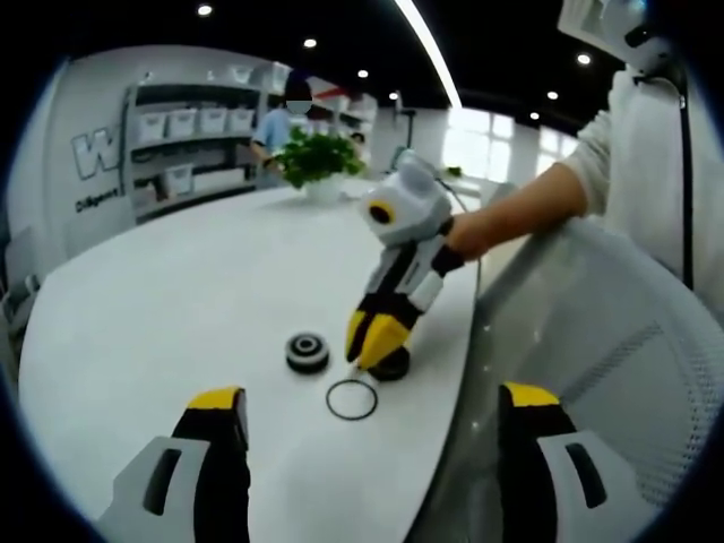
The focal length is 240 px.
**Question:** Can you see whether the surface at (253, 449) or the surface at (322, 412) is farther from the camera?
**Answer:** surface at (322, 412)

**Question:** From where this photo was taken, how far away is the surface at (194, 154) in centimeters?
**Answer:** 185.3

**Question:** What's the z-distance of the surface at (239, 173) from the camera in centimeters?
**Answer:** 224.8

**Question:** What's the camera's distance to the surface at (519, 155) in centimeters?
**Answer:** 348.0

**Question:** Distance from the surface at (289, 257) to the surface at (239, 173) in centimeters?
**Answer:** 249.5

